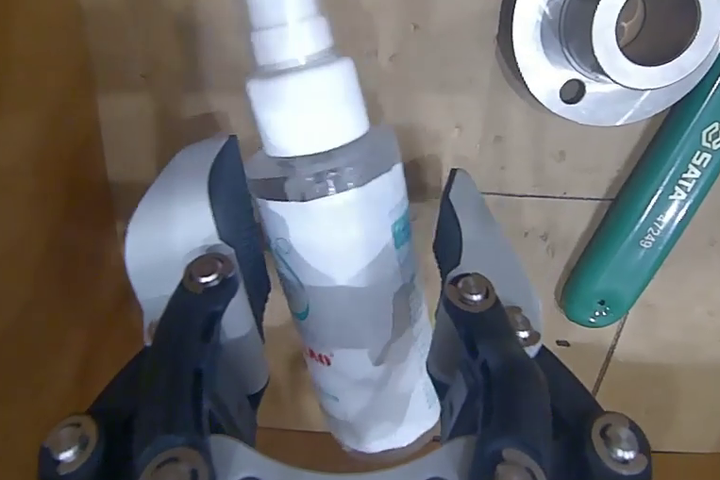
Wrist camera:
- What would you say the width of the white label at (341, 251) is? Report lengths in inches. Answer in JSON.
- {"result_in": 1.4}
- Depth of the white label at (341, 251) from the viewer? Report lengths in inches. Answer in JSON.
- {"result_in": 4.1}
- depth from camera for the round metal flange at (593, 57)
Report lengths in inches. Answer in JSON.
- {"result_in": 4.1}
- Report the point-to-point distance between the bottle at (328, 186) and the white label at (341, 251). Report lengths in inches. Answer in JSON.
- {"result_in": 0.7}
